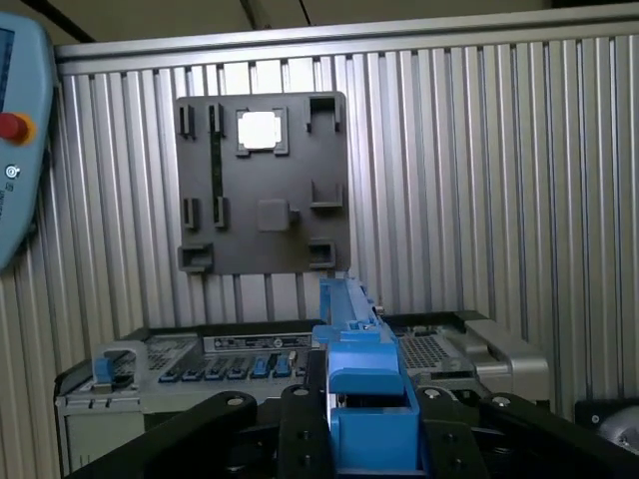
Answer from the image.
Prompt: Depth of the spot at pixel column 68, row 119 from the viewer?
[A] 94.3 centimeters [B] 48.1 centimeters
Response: [B] 48.1 centimeters

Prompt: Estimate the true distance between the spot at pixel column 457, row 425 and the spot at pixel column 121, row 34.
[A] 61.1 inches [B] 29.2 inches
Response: [A] 61.1 inches

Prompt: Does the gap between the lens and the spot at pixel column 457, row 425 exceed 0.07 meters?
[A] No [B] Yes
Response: [B] Yes

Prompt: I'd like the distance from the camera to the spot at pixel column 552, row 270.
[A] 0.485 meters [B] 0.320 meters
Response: [A] 0.485 meters

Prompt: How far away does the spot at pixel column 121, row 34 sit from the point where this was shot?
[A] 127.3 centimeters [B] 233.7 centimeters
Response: [A] 127.3 centimeters

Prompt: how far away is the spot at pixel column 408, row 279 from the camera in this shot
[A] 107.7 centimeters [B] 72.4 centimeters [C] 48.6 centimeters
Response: [C] 48.6 centimeters

